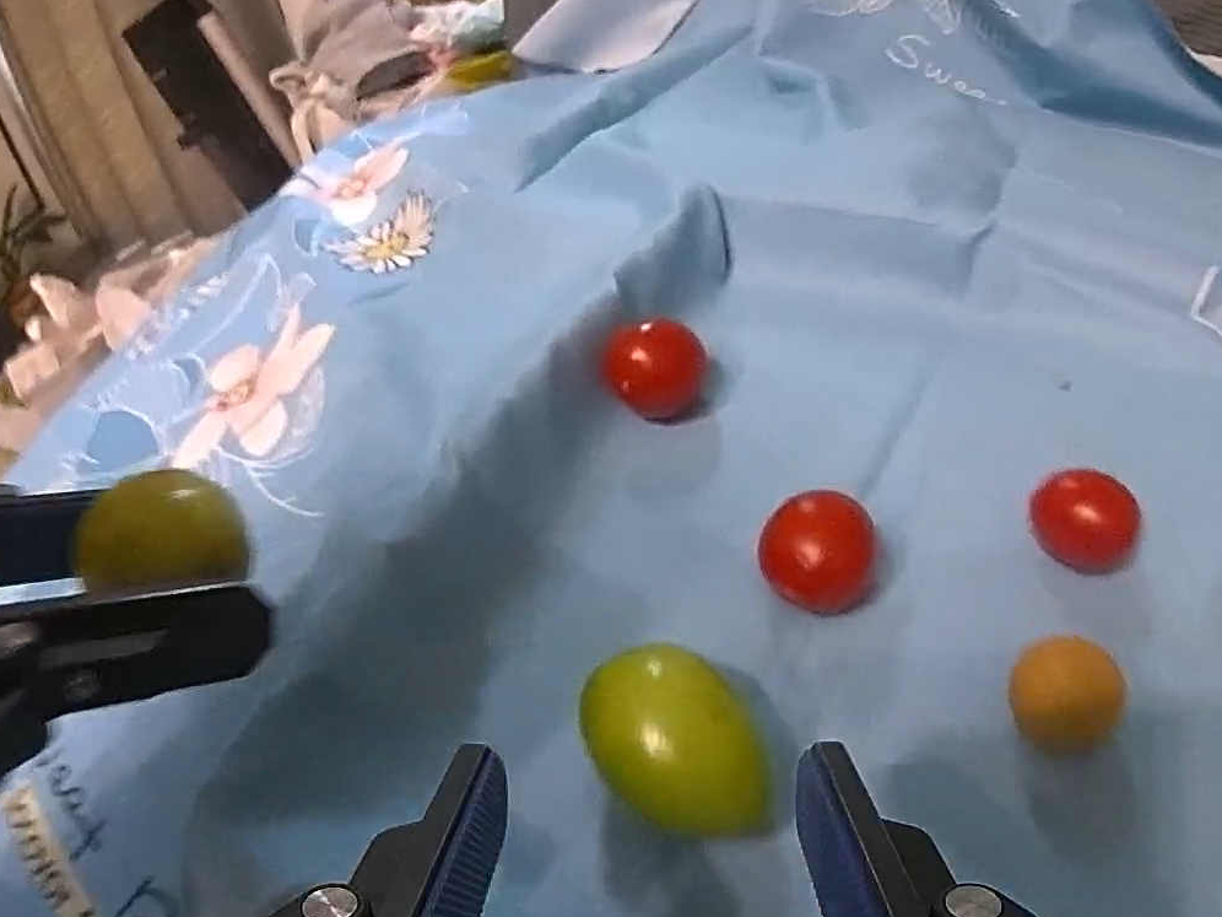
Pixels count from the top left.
### To grab the red tomato located at (815, 551), should the gripper move toward the left or right side of the image?
Right

### For a narrow frame that holds only half the photo, right or left, which half should go in so the part of the blue flowered cloth located at (971, 236) is excluded?
Left

### Tapping the blue flowered cloth located at (971, 236) on its left edge sends it which way, toward the centre or away from the centre of the image?
Away from the centre

